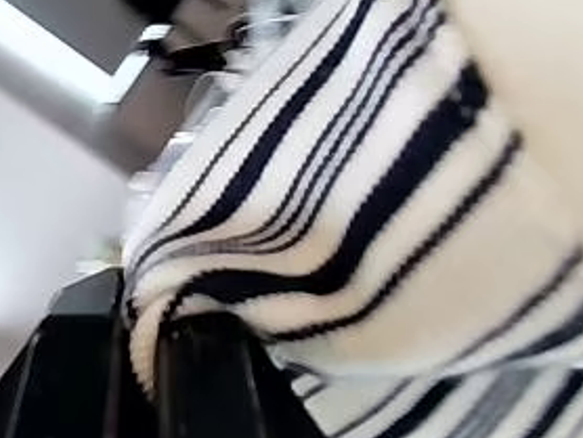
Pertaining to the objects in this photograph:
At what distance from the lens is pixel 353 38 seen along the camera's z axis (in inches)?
3.40

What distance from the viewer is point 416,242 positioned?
79 millimetres

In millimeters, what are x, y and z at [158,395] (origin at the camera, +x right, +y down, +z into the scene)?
(-14, 19, 67)

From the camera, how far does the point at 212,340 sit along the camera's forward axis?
0.230 feet

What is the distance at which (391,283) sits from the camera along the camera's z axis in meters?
0.081

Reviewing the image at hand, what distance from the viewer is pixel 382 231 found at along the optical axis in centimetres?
8.0

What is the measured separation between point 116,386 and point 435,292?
4.0 cm

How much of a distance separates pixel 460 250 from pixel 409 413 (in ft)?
0.126

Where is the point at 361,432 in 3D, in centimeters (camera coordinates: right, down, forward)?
(1.1, 3.5, 10.5)

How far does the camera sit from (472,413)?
105 millimetres

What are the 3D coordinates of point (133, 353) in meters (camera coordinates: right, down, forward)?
(-0.019, 0.016, 0.073)

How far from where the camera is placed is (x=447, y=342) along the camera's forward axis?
0.081m

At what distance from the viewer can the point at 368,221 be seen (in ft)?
0.266

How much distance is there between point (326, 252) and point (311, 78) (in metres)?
0.024

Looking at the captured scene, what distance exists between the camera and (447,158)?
7.9 cm

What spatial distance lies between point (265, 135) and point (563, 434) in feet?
0.229
